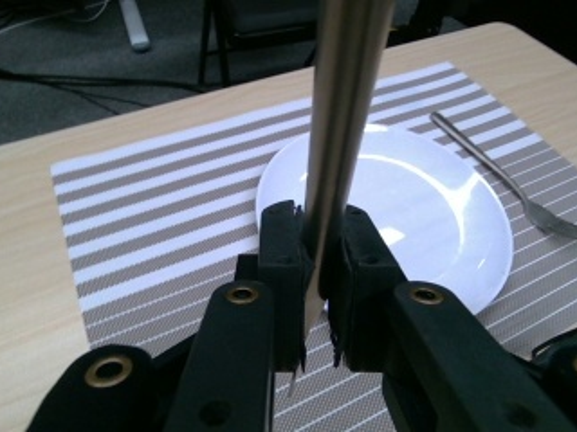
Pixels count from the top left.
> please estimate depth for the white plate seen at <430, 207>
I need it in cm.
Roughly 33.3 cm.
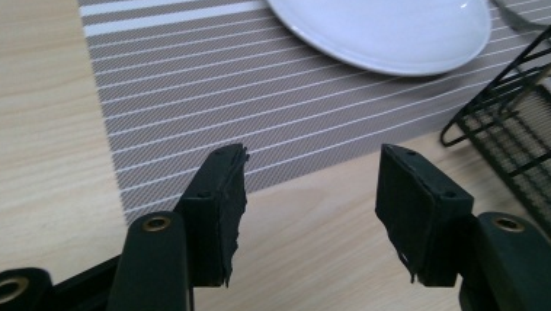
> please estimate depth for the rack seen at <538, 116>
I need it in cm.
Roughly 23.5 cm.
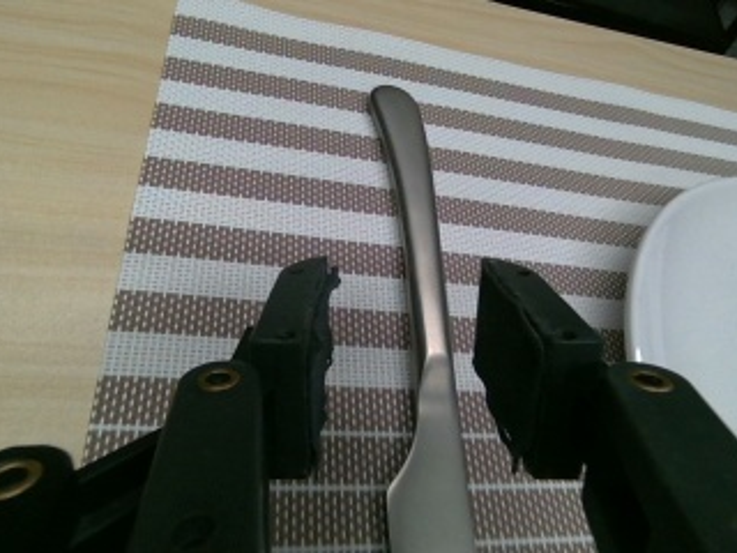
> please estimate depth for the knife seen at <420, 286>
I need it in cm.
Roughly 14.7 cm.
